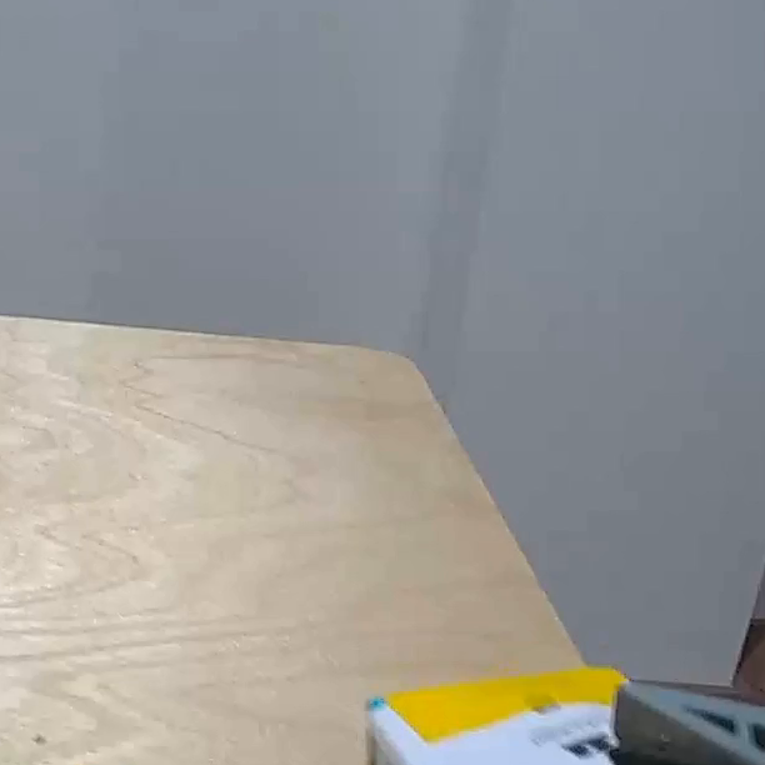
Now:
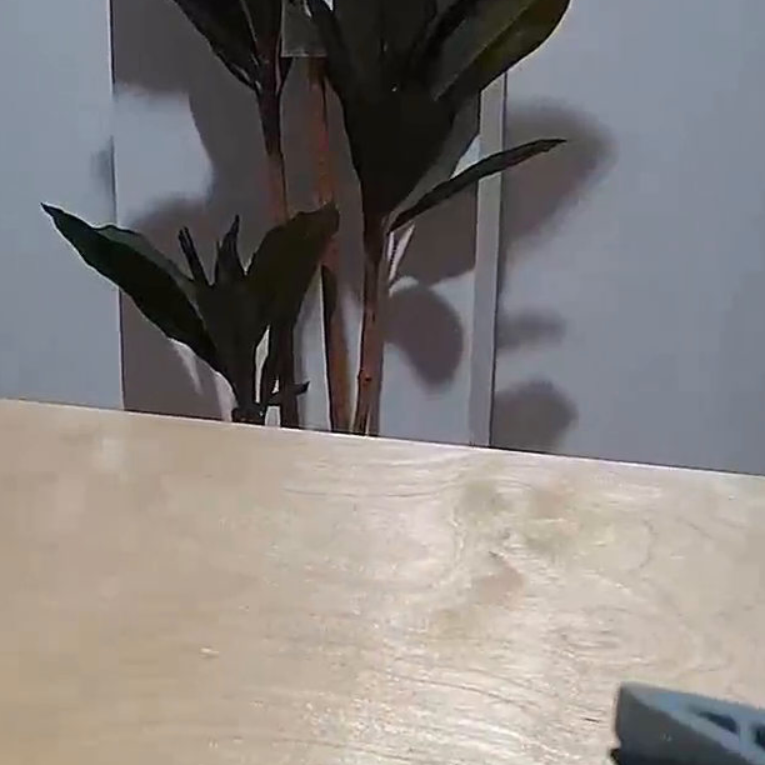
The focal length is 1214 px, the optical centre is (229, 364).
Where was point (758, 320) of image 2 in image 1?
[122, 213]
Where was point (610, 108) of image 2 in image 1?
out of view
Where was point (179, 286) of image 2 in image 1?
out of view
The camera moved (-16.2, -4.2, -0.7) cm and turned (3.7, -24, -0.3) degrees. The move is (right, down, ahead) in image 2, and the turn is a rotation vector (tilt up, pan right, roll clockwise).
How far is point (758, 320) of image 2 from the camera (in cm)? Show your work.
Same point in image 1: (122, 213)
Lens distortion: too large to triangulate
Estimated depth: about 159.9 cm
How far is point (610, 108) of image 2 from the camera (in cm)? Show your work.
Same point in image 1: out of view, so can't triangulate
Estimated depth: about 160.2 cm
